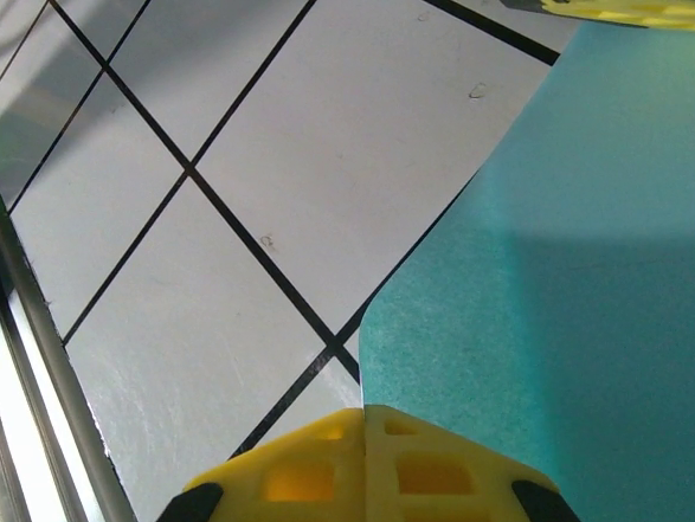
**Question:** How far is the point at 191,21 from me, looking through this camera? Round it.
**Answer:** 21 centimeters.

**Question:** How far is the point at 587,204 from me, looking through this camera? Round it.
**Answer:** 11 centimeters.

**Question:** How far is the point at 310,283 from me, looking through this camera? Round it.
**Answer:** 15 centimeters.

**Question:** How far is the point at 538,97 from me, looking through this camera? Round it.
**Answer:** 12 centimeters.

